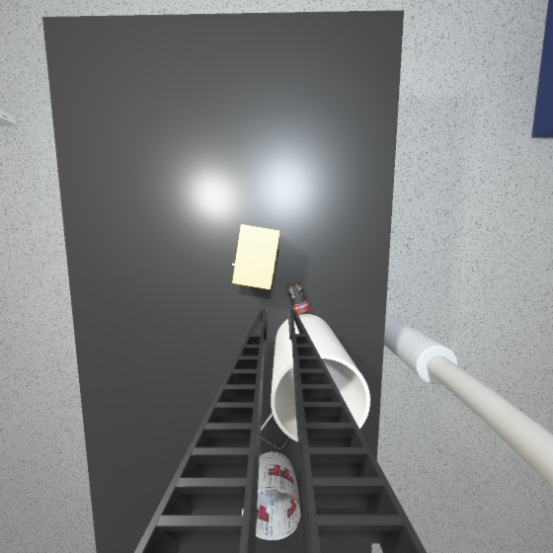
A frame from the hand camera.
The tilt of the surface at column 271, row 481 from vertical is 1 deg.
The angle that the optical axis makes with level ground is 84 deg.
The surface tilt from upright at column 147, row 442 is 90 deg.
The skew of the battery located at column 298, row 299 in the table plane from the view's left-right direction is 71 deg.
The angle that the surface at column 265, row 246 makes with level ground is 0 deg.
